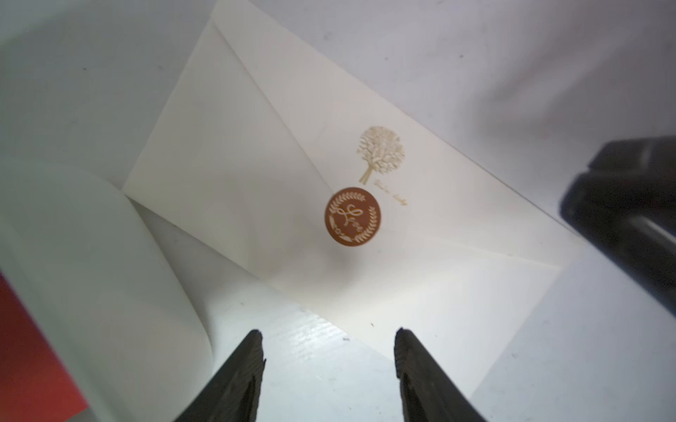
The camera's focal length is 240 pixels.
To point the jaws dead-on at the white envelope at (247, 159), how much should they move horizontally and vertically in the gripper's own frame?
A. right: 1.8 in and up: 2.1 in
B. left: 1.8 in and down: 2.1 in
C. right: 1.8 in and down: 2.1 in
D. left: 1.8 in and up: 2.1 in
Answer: D
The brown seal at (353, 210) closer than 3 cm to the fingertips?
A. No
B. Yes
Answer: A
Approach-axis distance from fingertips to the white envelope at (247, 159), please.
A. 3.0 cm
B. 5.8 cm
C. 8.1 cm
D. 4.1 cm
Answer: B
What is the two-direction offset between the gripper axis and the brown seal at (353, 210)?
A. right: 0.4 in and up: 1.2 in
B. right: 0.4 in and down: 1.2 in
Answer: A
